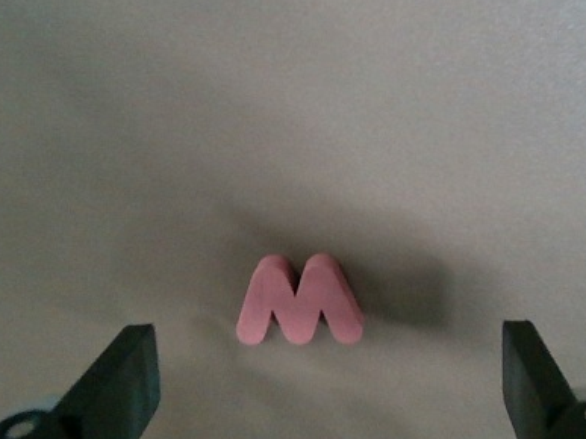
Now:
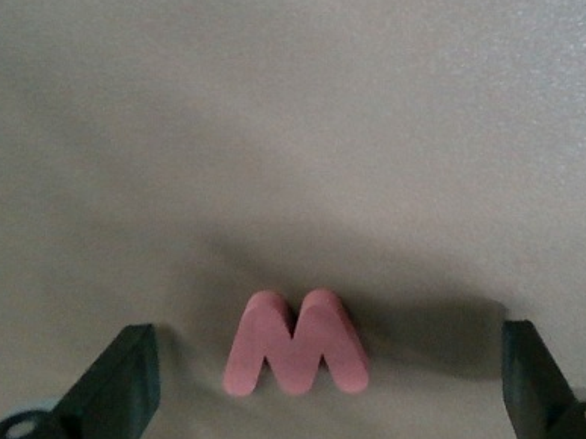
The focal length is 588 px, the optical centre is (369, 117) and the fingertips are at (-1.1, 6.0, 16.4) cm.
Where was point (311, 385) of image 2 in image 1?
[311, 336]
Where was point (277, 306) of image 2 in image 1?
[283, 267]
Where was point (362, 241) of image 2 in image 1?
[357, 212]
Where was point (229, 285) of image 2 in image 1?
[241, 247]
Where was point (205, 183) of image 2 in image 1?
[219, 161]
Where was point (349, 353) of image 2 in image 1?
[345, 310]
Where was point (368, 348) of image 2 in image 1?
[362, 305]
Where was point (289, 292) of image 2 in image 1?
[293, 255]
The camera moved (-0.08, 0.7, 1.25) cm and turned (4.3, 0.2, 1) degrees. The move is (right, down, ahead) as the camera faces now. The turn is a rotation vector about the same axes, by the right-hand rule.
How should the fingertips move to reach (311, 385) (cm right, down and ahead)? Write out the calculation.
Match in image 1: (311, 336)
Lens distortion: small
Corrected for the turn = (311, 336) rotated by (-4.3, -0.2, -1) degrees = (311, 389)
Shift in y = 389 − 385 = 4 px, too small to triangulate
Depth by eye ≈ 14.4 cm
Right of the camera = (x − centre x) × depth / focal length = (311 − 369) × 14.4 / 588 = -1.4 cm
Down from the camera = (y − centre y) × depth / focal length = (385 − 117) × 14.4 / 588 = 6.6 cm
From the fingertips = (right, down, depth) − fingertips = (-1.4, 6.6, 14.4) − (-1.1, 6.0, 16.4) = (-0.3, 0.6, -2.0) cm
Between the fingers? yes
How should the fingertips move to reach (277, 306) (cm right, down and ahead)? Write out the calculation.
Match in image 1: (283, 267)
Lens distortion: small
Corrected for the turn = (283, 267) rotated by (-4.3, -0.2, -1) degrees = (282, 317)
Shift in y = 317 − 306 = 11 px
Pixels from centre = 317 − 117 = 200 px
Depth = (focal length × move down − pixels from centre × move ahead) / shift = (588 × 0.7 − 200 × 1.25) / 11 = (411.6 − 250) / 11 = 161.6 / 11 = 14.7 cm
Right of the camera = (x − centre x) × depth / focal length = (277 − 369) × 14.7 / 588 = -2.3 cm
Down from the camera = (y − centre y) × depth / focal length = (306 − 117) × 14.7 / 588 = 4.7 cm
From the fingertips = (right, down, depth) − fingertips = (-2.3, 4.7, 14.7) − (-1.1, 6.0, 16.4) = (-1.2, -1.3, -1.7) cm
Between the fingers? maybe
